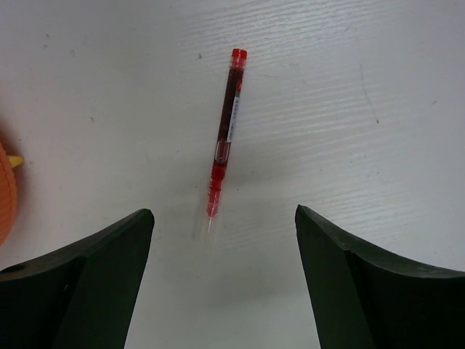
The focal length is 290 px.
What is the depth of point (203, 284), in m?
0.229
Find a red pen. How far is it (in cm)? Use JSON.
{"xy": [240, 54], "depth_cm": 17.8}
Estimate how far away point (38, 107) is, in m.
0.198
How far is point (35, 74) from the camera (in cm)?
19.3
